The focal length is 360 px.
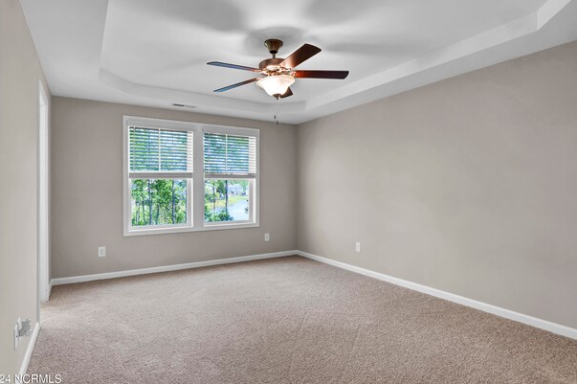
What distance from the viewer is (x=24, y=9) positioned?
223 cm

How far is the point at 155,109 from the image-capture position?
495cm

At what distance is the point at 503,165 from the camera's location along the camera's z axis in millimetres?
3336

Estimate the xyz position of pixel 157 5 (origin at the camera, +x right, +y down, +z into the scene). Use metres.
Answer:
(-0.93, -1.32, 2.51)

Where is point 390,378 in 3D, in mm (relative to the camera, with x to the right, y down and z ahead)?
(645, 1177, 2249)

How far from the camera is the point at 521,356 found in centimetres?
256

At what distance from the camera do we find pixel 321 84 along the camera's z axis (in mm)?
4475

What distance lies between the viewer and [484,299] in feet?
11.5

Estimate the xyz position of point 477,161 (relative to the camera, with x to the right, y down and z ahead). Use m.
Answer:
(1.86, -0.30, 3.55)

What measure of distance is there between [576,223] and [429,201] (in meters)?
1.36

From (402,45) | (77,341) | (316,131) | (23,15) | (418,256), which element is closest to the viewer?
(23,15)

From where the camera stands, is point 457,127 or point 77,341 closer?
point 77,341

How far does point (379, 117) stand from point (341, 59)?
1267 millimetres

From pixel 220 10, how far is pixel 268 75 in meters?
0.75

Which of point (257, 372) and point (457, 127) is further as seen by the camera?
point (457, 127)

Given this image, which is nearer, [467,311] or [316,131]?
[467,311]

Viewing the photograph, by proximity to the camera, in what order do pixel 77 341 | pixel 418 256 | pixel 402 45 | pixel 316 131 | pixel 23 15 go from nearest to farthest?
1. pixel 23 15
2. pixel 77 341
3. pixel 402 45
4. pixel 418 256
5. pixel 316 131

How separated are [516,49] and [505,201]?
1326 mm

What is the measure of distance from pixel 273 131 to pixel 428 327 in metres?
3.95

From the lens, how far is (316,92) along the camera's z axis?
484 centimetres

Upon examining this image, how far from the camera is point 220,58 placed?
358 centimetres

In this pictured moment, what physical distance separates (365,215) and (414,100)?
1624 mm

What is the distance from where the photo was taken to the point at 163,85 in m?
4.42
